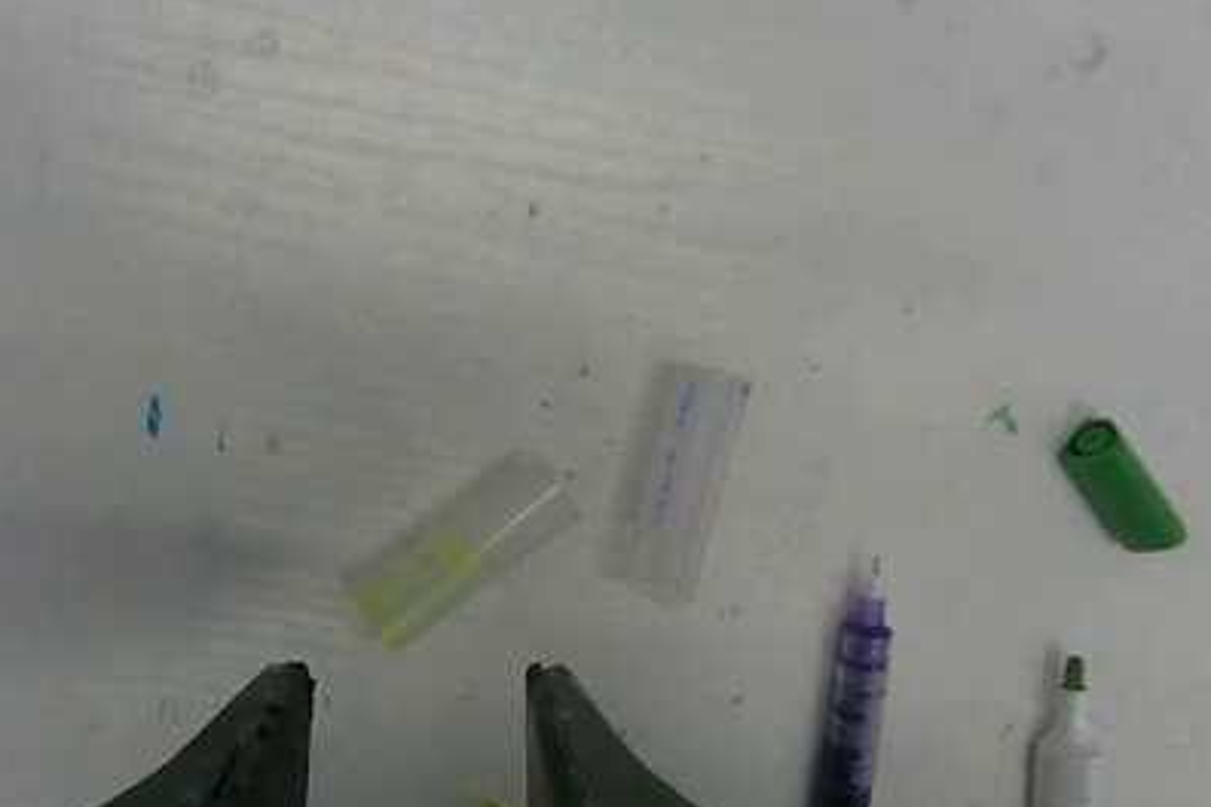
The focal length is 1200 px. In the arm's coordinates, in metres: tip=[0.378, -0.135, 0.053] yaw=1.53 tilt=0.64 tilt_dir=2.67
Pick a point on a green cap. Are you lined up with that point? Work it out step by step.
Green cap: pixel (1136, 512)
Going straight down, the gripper lands at: (352, 560)
Gap right in the image ≈ 0.159 m
Gap up in the image ≈ -0.004 m
Image right, in the arm's axes = (cos(yaw), sin(yaw)) = (cos(1.53), sin(1.53)) = (0.041, 0.999)
Image up, in the arm's axes = (-sin(yaw), cos(yaw)) = (-0.999, 0.041)
Move = gap right × image right + gap up × image up = 0.159 × (0.041, 0.999) + (-0.004) × (-0.999, 0.041) = (0.011, 0.159) m
New position = tip + move = (0.378, -0.135) + (0.011, 0.159) = (0.389, 0.024) m
Length of the move = √(0.011² + 0.159²) = 0.159 m
Lined up (within 0.02 m)? 0.159 ≥ 0.02, so no
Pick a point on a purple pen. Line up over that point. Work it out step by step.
Purple pen: pixel (842, 784)
Going straight down, the gripper lands at: (352, 560)
Gap right in the image ≈ 0.095 m
Gap up in the image ≈ -0.053 m
Image right, in the arm's axes = (cos(yaw), sin(yaw)) = (cos(1.53), sin(1.53)) = (0.041, 0.999)
Image up, in the arm's axes = (-sin(yaw), cos(yaw)) = (-0.999, 0.041)
Move = gap right × image right + gap up × image up = 0.095 × (0.041, 0.999) + (-0.053) × (-0.999, 0.041) = (0.057, 0.093) m
New position = tip + move = (0.378, -0.135) + (0.057, 0.093) = (0.435, -0.042) m
Length of the move = √(0.057² + 0.093²) = 0.109 m
Lined up before the move (within 0.02 m)? 0.109 ≥ 0.02, so no
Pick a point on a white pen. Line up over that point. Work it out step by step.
White pen: pixel (1062, 753)
Going straight down, the gripper lands at: (352, 560)
Gap right in the image ≈ 0.149 m
Gap up in the image ≈ -0.055 m
Image right, in the arm's axes = (cos(yaw), sin(yaw)) = (cos(1.53), sin(1.53)) = (0.041, 0.999)
Image up, in the arm's axes = (-sin(yaw), cos(yaw)) = (-0.999, 0.041)
Move = gap right × image right + gap up × image up = 0.149 × (0.041, 0.999) + (-0.055) × (-0.999, 0.041) = (0.061, 0.147) m
New position = tip + move = (0.378, -0.135) + (0.061, 0.147) = (0.439, 0.012) m
Length of the move = √(0.061² + 0.147²) = 0.159 m
Lined up before the move (within 0.02 m)? 0.159 ≥ 0.02, so no
